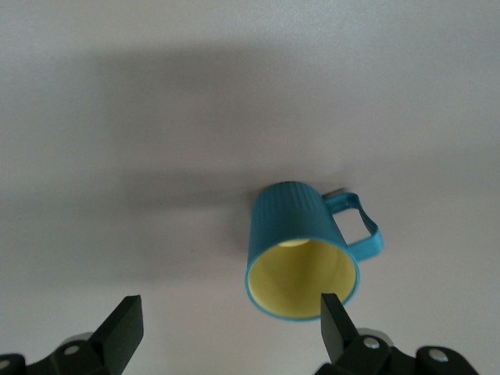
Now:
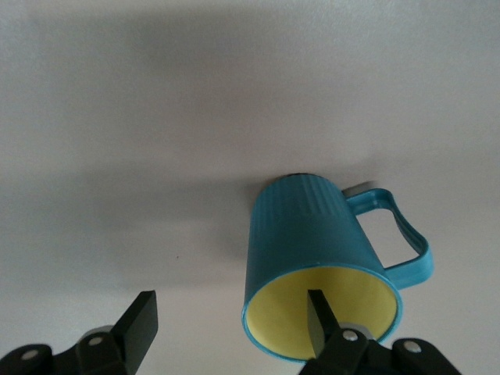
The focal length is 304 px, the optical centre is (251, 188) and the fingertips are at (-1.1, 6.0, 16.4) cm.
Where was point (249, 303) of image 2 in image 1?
[250, 269]
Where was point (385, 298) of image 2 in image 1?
[349, 268]
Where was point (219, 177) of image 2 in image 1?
[227, 185]
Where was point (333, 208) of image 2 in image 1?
[312, 205]
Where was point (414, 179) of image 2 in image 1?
[377, 185]
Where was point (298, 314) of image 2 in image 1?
[285, 281]
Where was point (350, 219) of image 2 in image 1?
[325, 213]
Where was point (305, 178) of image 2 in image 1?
[292, 184]
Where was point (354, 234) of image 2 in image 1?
[327, 223]
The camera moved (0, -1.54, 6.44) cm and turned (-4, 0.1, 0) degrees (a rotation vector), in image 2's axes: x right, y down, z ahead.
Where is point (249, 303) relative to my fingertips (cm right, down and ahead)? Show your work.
In image 1: (250, 269)
Lens distortion: small
Corrected for the turn = (250, 269) rotated by (4, -0.1, 0) degrees = (249, 247)
Parallax in y = 247 - 303 = -56 px
Pixels from centre = 247 - 188 = 59 px
Depth = (focal length · move down - pixels from centre · move ahead) / parallax = (304 · (-1.54) - 59 · 6.44) / (-56) = (-468.16 - 379.96) / (-56) = -848.12 / (-56) = 15.1 cm
Right of the camera = (x - centre x) · depth / focal length = (249 - 251) · 15.1 / 304 = -0.1 cm
Down from the camera = (y - centre y) · depth / focal length = (303 - 188) · 15.1 / 304 = 5.7 cm
From the fingertips = (right, down, depth) - fingertips = (-0.1, 5.7, 15.1) - (-1.1, 6.0, 16.4) = (1.0, -0.3, -1.3) cm
Between the fingers? yes
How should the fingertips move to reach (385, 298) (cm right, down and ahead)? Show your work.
In image 1: (349, 268)
Lens distortion: small
Corrected for the turn = (349, 268) rotated by (4, -0.1, 0) degrees = (347, 246)
Parallax in y = 246 - 298 = -52 px
Pixels from centre = 246 - 188 = 58 px
Depth = (focal length · move down - pixels from centre · move ahead) / parallax = (304 · (-1.54) - 58 · 6.44) / (-52) = (-468.16 - 373.52) / (-52) = -841.68 / (-52) = 16.2 cm
Right of the camera = (x - centre x) · depth / focal length = (385 - 251) · 16.2 / 304 = 7.1 cm
Down from the camera = (y - centre y) · depth / focal length = (298 - 188) · 16.2 / 304 = 5.9 cm
From the fingertips = (right, down, depth) - fingertips = (7.1, 5.9, 16.2) - (-1.1, 6.0, 16.4) = (8.2, -0.1, -0.2) cm
Between the fingers? no
